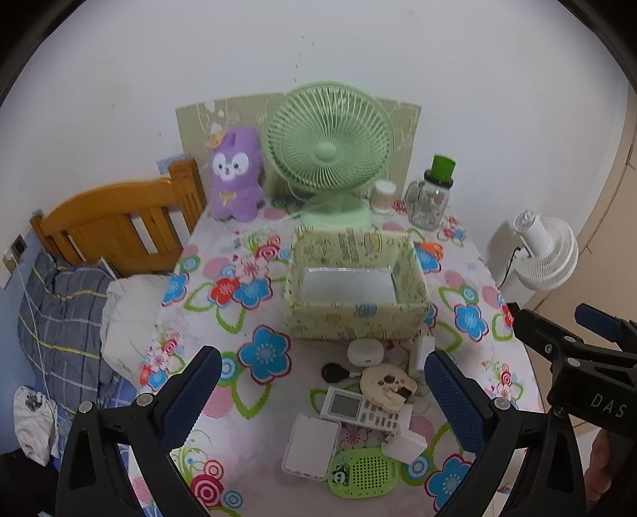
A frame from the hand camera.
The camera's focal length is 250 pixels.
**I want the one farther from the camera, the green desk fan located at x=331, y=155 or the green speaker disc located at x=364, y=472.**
the green desk fan

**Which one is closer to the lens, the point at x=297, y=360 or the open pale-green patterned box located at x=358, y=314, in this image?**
the open pale-green patterned box located at x=358, y=314

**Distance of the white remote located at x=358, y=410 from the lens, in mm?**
about 287 millimetres

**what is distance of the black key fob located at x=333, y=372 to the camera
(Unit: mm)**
about 336 millimetres

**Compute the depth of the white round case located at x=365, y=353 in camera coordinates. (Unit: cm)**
about 33.7 centimetres

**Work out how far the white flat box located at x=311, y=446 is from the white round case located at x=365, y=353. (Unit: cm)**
about 15.3 centimetres

